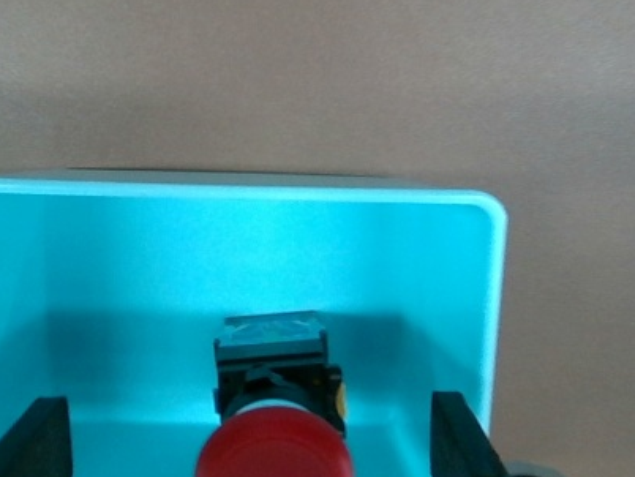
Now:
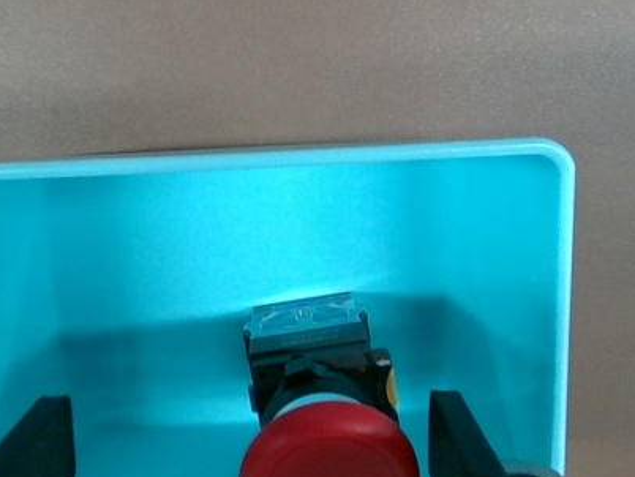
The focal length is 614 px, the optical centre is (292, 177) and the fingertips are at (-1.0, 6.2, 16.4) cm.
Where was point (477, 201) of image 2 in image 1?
[431, 238]
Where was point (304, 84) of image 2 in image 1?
[286, 120]
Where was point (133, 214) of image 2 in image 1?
[125, 225]
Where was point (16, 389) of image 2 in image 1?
[5, 378]
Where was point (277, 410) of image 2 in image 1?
[234, 411]
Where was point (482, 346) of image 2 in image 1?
[426, 364]
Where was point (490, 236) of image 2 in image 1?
[439, 269]
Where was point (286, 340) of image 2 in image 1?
[251, 350]
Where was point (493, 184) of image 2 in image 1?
[444, 225]
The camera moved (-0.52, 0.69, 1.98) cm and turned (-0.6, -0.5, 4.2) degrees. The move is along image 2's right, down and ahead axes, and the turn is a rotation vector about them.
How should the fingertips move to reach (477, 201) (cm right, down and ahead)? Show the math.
Same point in image 1: (431, 238)
Lens distortion: small
Without the rotation = (431, 238) rotated by (0.6, 0.5, -4.2) degrees = (440, 221)
Shift in x = 440 - 477 = -37 px
Pixels from centre = 440 - 292 = 148 px
Depth = (focal length * move right - pixels from centre * move ahead) / shift = (614 * (-0.52) - 148 * 1.98) / (-37) = (-319.28 - 293.04) / (-37) = -612.32 / (-37) = 16.5 cm
Right of the camera = (x - centre x) * depth / focal length = (477 - 292) * 16.5 / 614 = 5.0 cm
Down from the camera = (y - centre y) * depth / focal length = (201 - 177) * 16.5 / 614 = 0.6 cm
Offset = (right, down, depth) - fingertips = (5.0, 0.6, 16.5) - (-1.0, 6.2, 16.4) = (6.0, -5.6, 0.1) cm
If I closed now, would that point be between the fingertips? no
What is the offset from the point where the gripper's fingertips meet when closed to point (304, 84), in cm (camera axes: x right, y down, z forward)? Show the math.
Same point in image 1: (286, 120)
Lens distortion: small
Without the rotation = (286, 120) rotated by (0.6, 0.5, -4.2) degrees = (287, 114)
Shift in y = 114 - 84 = 30 px
Pixels from centre = 114 - 177 = -63 px
Depth = (focal length * move down - pixels from centre * move ahead) / shift = (614 * 0.69 - (-63) * 1.98) / 30 = (423.66 - (-124.74)) / 30 = 548.4 / 30 = 18.3 cm
Right of the camera = (x - centre x) * depth / focal length = (304 - 292) * 18.3 / 614 = 0.4 cm
Down from the camera = (y - centre y) * depth / focal length = (84 - 177) * 18.3 / 614 = -2.8 cm
Offset = (right, down, depth) - fingertips = (0.4, -2.8, 18.3) - (-1.0, 6.2, 16.4) = (1.4, -9.0, 1.9) cm
If I closed now, would that point be between the fingertips? no
